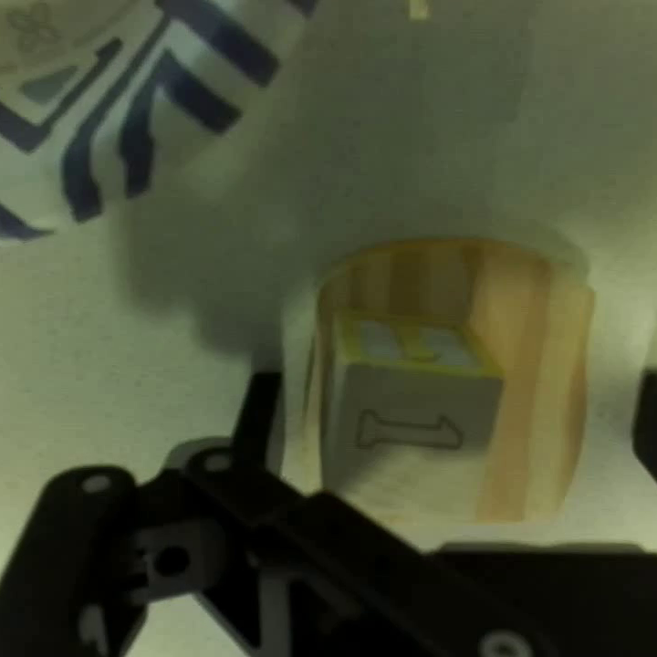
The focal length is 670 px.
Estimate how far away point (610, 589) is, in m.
0.088
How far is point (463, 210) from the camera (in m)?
0.145
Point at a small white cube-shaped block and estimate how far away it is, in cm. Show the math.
Location: (414, 375)
Edges: (324, 407), (492, 430)
Apparent span = √((492 − 324)² + (430 − 407)²) = 170 px
Physical span ≈ 3.1 cm
Depth = focal length × physical span ÷ apparent span = 670 × 3.1 ÷ 170 = 12.2 cm
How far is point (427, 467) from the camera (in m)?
0.124
